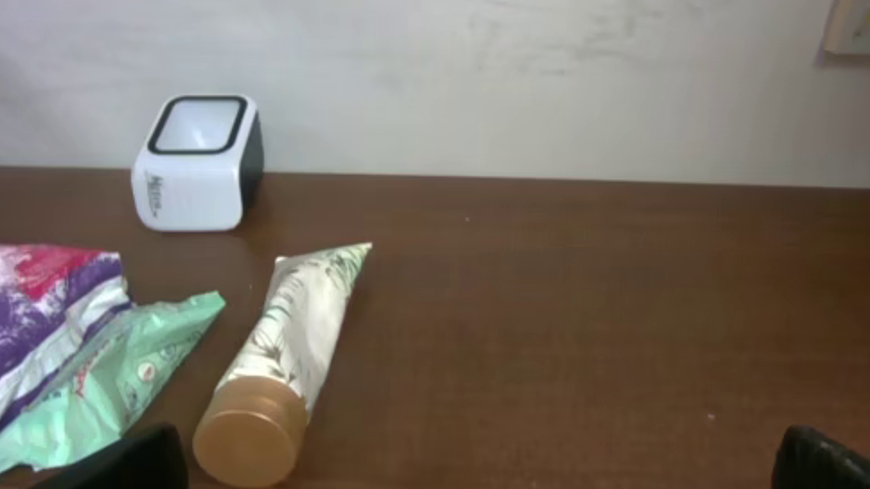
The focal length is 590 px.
- From the camera's angle, does the mint-green packet at (92, 405) head right if it's pushed at the tube?
- yes
- Suppose the frame were flipped horizontally; would the mint-green packet at (92, 405) then be leftward of the tube?
- no
